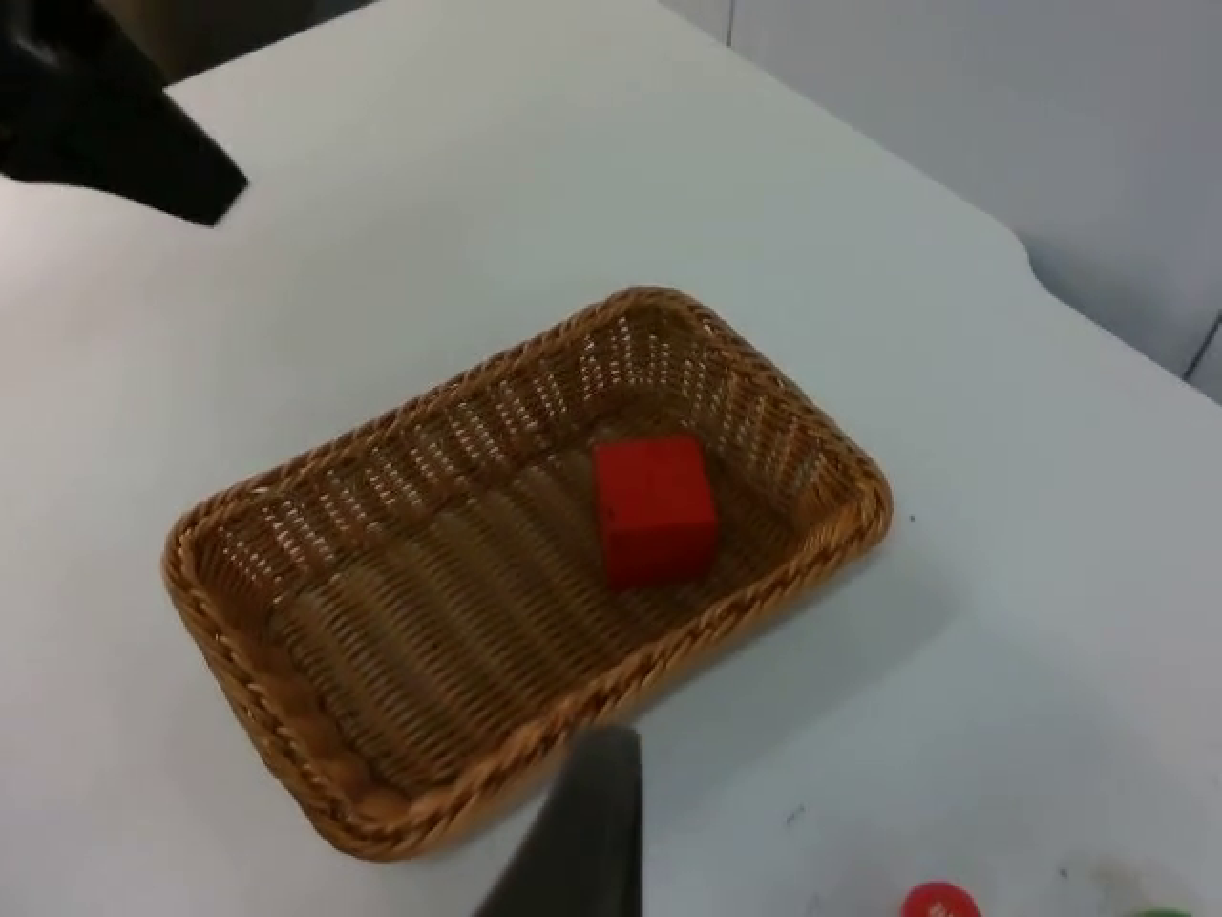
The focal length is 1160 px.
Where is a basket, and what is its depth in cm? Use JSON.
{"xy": [409, 629], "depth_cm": 54.8}
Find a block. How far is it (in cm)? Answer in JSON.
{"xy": [652, 482], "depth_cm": 53.1}
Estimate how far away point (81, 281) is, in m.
0.70
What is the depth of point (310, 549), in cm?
56.0
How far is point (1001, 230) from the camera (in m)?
0.74
